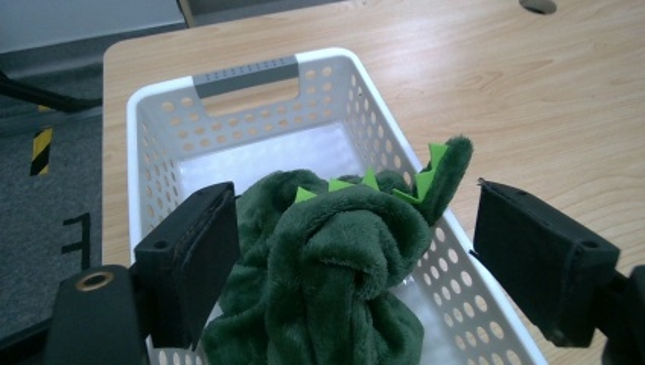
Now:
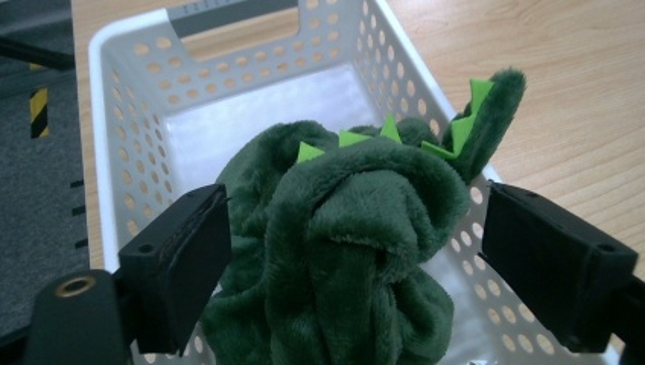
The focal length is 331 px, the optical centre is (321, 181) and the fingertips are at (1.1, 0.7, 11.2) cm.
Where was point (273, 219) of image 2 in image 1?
[275, 246]
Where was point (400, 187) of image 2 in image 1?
[375, 223]
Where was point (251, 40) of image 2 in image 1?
[257, 100]
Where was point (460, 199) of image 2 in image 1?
[422, 235]
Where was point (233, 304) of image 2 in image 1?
[234, 322]
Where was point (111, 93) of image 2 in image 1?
[142, 141]
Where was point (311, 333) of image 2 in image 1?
[301, 341]
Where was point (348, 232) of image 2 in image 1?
[333, 255]
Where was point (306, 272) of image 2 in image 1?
[300, 289]
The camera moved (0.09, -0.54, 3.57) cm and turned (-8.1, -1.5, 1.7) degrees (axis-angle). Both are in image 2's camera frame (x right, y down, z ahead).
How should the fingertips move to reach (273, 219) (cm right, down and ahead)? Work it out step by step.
Same point in image 1: (275, 246)
Lens distortion: small
With the camera's turn undone = (275, 246) rotated by (8.1, 1.5, -1.7) degrees = (286, 199)
Parallax in y = 199 - 219 = -20 px
Pixels from centre = 199 - 181 = 18 px
Depth = (focal length · move down - pixels from centre · move ahead) / parallax = (331 · (-0.54) - 18 · 3.57) / (-20) = (-178.74 - 64.26) / (-20) = -243 / (-20) = 12.2 cm
Right of the camera = (x - centre x) · depth / focal length = (273 - 321) · 12.2 / 331 = -1.8 cm
Down from the camera = (y - centre y) · depth / focal length = (219 - 181) · 12.2 / 331 = 1.4 cm
Offset = (right, down, depth) - fingertips = (-1.8, 1.4, 12.2) - (1.1, 0.7, 11.2) = (-2.9, 0.7, 1.0) cm
Between the fingers? maybe
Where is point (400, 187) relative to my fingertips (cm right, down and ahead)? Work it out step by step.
Same point in image 1: (375, 223)
Lens distortion: small
With the camera's turn undone = (375, 223) rotated by (8.1, 1.5, -1.7) degrees = (384, 174)
Parallax in x = 384 - 400 = -16 px
Pixels from centre = 384 - 321 = 63 px
Depth = (focal length · move right - pixels from centre · move ahead) / parallax = (331 · 0.09 - 63 · 3.57) / (-16) = (29.79 - 224.91) / (-16) = -195.12 / (-16) = 12.2 cm
Right of the camera = (x - centre x) · depth / focal length = (400 - 321) · 12.2 / 331 = 2.9 cm
Down from the camera = (y - centre y) · depth / focal length = (187 - 181) · 12.2 / 331 = 0.2 cm
Offset = (right, down, depth) - fingertips = (2.9, 0.2, 12.2) - (1.1, 0.7, 11.2) = (1.8, -0.5, 1.0) cm
Between the fingers? maybe
